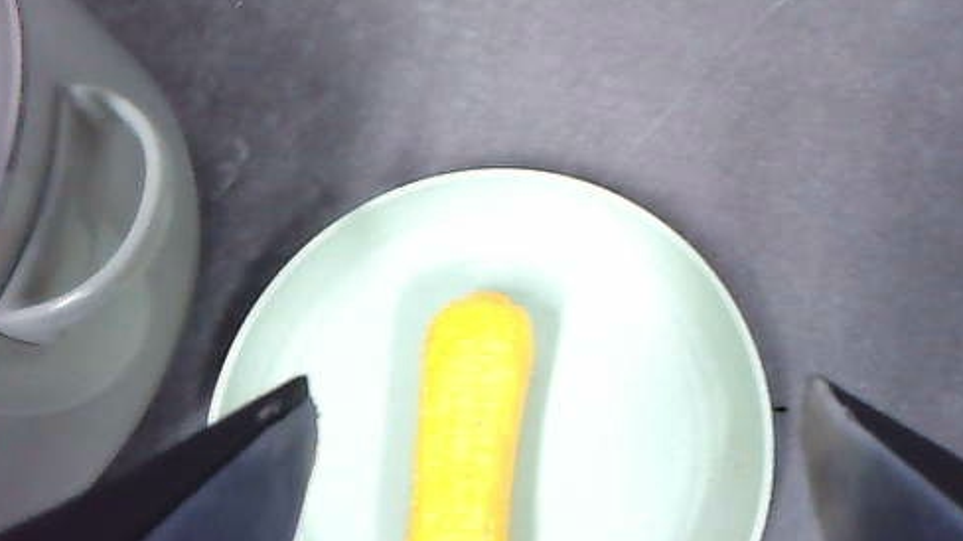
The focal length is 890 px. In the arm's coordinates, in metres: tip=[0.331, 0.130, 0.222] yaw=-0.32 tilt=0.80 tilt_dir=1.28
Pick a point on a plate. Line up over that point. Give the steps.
Plate: at (644, 480)
Where the gripper would land: (567, 533)
Error right in the picture ≈ 0.028 m
Error up in the picture ≈ 0.019 m
Picture right, in the arm's axes = (cos(yaw), sin(yaw)) = (cos(-0.32), sin(-0.32)) = (0.949, -0.315)
Picture up, in the arm's axes = (-sin(yaw), cos(yaw)) = (0.315, 0.949)
Move = error right · picture right + error up · picture up = 0.028 · (0.949, -0.315) + 0.019 · (0.315, 0.949) = (0.033, 0.009) m
Goal = tip + move = (0.331, 0.130) + (0.033, 0.009) = (0.364, 0.139) m
Distance to move = √(0.033² + 0.009²) = 0.034 m
Lined up to begin with (within 0.02 m)? 0.034 ≥ 0.02, so no
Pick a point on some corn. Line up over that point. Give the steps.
Corn: at (476, 366)
Where the gripper would land: (567, 533)
Error right in the picture ≈ -0.032 m
Error up in the picture ≈ 0.051 m
Picture right, in the arm's axes = (cos(yaw), sin(yaw)) = (cos(-0.32), sin(-0.32)) = (0.949, -0.315)
Picture up, in the arm's axes = (-sin(yaw), cos(yaw)) = (0.315, 0.949)
Move = error right · picture right + error up · picture up = -0.032 · (0.949, -0.315) + 0.051 · (0.315, 0.949) = (-0.014, 0.058) m
Goal = tip + move = (0.331, 0.130) + (-0.014, 0.058) = (0.317, 0.188) m
Distance to move = √((-0.014)² + 0.058²) = 0.060 m
Lined up to begin with (within 0.02 m)? 0.060 ≥ 0.02, so no
